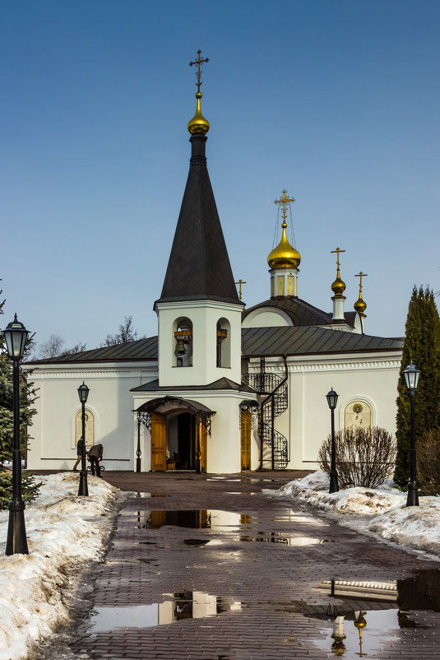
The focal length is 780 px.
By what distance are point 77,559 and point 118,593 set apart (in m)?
1.72

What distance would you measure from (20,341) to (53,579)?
2.73m

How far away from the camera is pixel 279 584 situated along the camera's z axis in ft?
26.3

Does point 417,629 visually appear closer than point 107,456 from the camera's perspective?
Yes

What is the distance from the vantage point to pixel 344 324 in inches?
1478

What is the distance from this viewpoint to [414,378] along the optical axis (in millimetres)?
13648

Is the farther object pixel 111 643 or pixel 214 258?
pixel 214 258

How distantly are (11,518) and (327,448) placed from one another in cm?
1135

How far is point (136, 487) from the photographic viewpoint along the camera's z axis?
68.8ft

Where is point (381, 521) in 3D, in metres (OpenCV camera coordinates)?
(2.57, 3.04, 12.40)

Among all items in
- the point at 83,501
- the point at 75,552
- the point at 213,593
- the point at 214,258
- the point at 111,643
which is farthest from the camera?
the point at 214,258

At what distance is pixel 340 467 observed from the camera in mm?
17516

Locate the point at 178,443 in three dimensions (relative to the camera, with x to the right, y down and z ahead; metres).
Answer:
(-1.62, 4.39, 30.05)

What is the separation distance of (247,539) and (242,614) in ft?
15.1

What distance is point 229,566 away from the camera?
29.7 ft

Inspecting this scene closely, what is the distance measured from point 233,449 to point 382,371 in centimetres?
593

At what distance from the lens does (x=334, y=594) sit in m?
7.54

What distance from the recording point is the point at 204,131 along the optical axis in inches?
1129

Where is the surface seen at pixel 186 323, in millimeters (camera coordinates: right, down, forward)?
(-1230, -255, 28422)

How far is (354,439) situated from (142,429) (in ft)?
38.9

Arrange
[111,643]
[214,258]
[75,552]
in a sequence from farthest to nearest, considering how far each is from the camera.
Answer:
[214,258] > [75,552] > [111,643]

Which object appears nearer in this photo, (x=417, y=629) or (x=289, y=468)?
(x=417, y=629)

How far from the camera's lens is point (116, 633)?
613cm
